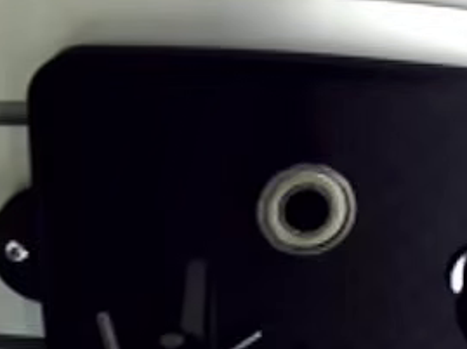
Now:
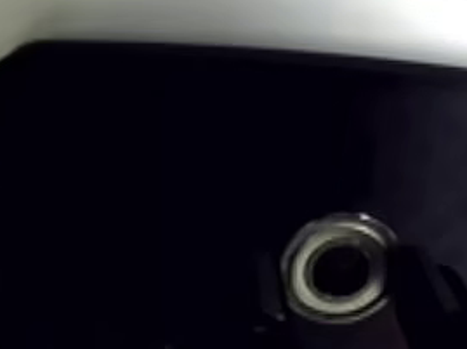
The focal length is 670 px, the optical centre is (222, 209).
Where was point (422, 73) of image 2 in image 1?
[392, 68]
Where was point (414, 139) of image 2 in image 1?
[387, 123]
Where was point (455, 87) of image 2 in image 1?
[420, 79]
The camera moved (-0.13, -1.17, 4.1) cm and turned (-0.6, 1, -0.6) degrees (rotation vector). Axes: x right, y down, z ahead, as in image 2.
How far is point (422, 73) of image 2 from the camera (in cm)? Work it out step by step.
Match in image 1: (392, 68)
Lens distortion: too large to triangulate
Estimated depth ≈ 17.5 cm
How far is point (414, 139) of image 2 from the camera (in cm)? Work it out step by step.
Match in image 1: (387, 123)
Lens distortion: too large to triangulate
Estimated depth ≈ 18.5 cm
